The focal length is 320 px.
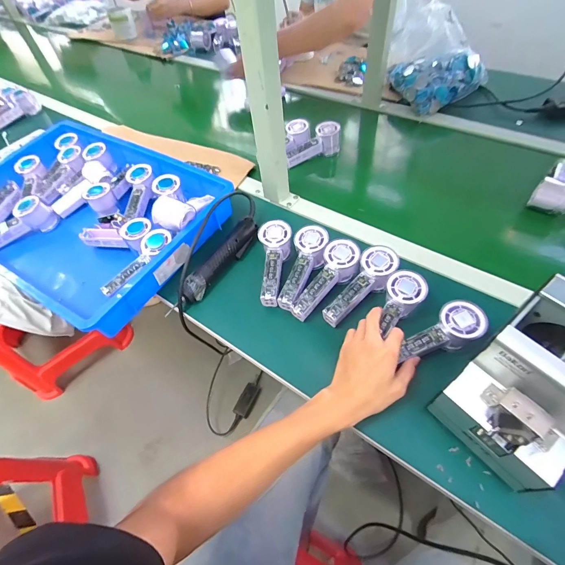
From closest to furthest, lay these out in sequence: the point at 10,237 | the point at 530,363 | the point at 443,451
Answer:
1. the point at 530,363
2. the point at 443,451
3. the point at 10,237

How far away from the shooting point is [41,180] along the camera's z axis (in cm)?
76.1

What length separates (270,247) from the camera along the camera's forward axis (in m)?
0.563

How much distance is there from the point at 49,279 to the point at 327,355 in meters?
0.535

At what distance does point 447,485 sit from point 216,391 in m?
0.927

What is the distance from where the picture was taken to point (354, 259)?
0.523 metres

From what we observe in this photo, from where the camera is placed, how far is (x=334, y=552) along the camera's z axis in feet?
2.720

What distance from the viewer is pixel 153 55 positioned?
132.0cm

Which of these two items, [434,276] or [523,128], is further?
[523,128]

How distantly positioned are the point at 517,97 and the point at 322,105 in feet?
1.779

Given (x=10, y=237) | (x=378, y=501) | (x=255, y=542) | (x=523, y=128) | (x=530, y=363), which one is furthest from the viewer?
(x=378, y=501)

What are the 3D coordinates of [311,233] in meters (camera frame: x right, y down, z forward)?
(0.049, -0.085, 0.559)

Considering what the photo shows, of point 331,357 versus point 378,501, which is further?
point 378,501

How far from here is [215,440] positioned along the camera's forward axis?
1.138 meters

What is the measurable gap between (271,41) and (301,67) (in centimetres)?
78.6

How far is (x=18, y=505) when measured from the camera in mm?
1151

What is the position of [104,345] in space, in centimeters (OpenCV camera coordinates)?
(-76.8, 27.4, 140.4)

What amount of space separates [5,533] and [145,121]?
206.8 centimetres

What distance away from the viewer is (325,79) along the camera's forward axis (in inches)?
41.29

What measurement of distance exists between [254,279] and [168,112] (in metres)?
1.829

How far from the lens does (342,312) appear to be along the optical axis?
0.493m

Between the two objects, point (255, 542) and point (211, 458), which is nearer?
point (211, 458)

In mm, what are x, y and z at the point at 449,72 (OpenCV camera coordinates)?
(428, -537, 831)
